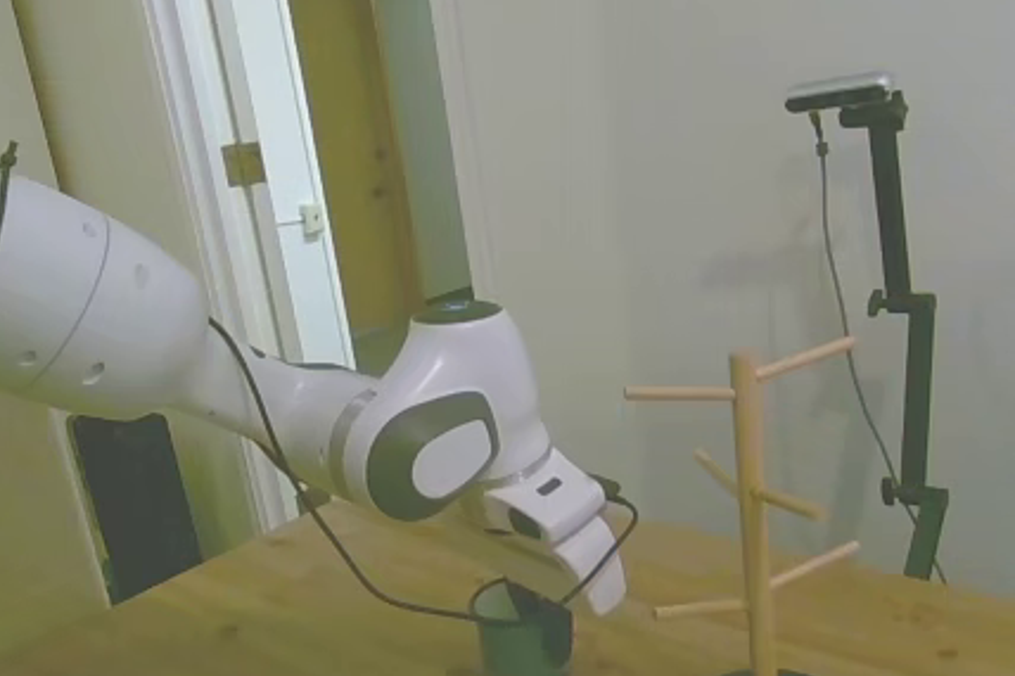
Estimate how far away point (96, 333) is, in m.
0.48
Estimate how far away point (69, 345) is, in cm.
47.4
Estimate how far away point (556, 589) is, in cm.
75.3
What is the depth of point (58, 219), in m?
0.47
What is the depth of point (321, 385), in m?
0.71
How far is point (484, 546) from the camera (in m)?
0.81
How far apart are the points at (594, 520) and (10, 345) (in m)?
0.42
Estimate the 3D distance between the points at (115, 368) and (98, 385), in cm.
1.3
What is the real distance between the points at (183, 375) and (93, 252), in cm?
9.2
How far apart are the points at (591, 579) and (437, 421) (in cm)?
17.9
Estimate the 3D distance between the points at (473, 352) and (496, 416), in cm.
5.4
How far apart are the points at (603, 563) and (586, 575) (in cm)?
1.8
